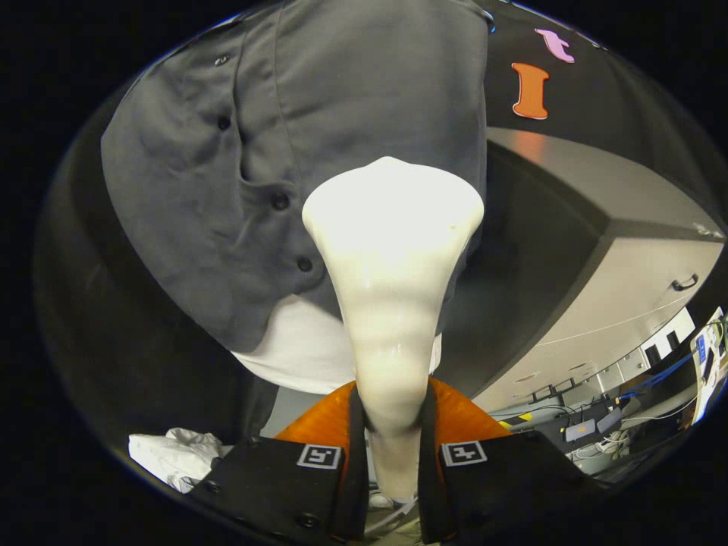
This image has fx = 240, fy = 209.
depth of the point at x=481, y=428
I need it in meters.
0.075
Answer this for the image: the shirt at x=294, y=152 closer to the camera than the point at x=228, y=416?
yep
From where the camera is, is the point at x=440, y=433 the more distant one compared to the point at x=364, y=115?
nope
please estimate depth for the point at x=458, y=410
I need it in meters.
0.092
Work out how far the shirt at x=294, y=152 is from the point at x=228, y=416. I need it in meters.
1.213
If you measured straight from the point at x=458, y=410 to the point at x=305, y=436 with a ruler, what would you get? I need it in meters.
0.072
